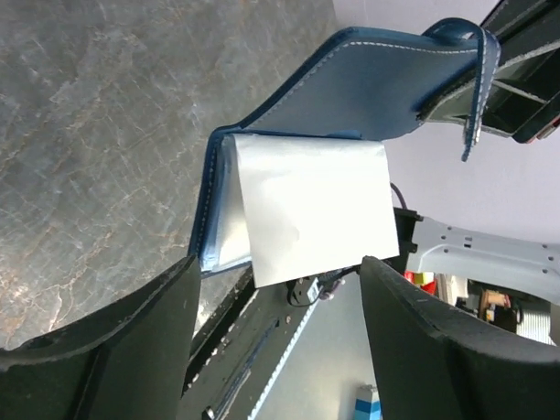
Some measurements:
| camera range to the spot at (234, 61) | 0.440 m |
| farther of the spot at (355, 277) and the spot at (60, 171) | The spot at (355, 277) |
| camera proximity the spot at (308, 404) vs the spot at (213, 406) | The spot at (213, 406) |
